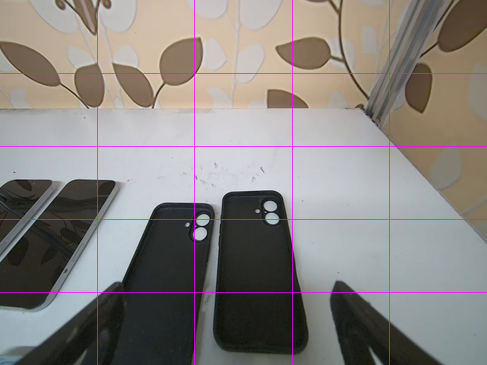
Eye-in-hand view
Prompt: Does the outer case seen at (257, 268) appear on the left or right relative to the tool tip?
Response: Right.

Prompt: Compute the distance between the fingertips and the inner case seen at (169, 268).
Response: Approximately 122mm.

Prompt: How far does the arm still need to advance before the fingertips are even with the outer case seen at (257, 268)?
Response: Approximately 75mm.

